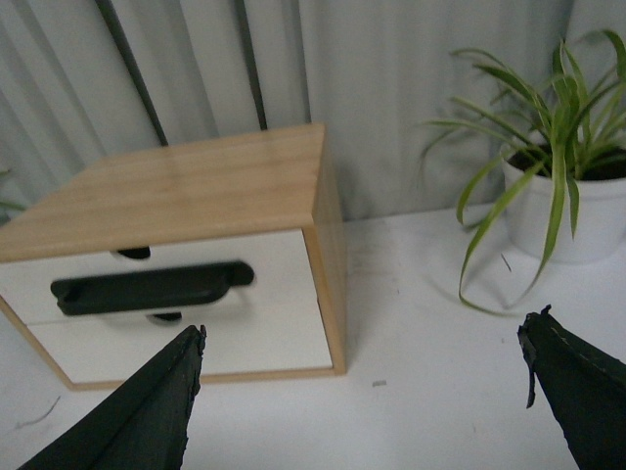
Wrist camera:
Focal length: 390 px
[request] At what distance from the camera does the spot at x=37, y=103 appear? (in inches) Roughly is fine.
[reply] 23in
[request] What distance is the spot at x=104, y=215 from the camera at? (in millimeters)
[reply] 393mm
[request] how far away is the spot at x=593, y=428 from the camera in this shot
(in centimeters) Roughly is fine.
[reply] 8cm
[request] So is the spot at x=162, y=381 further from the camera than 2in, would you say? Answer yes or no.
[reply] Yes
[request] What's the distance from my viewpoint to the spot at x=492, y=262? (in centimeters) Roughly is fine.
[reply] 55cm
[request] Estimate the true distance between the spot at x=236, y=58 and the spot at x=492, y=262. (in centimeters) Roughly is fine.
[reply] 45cm
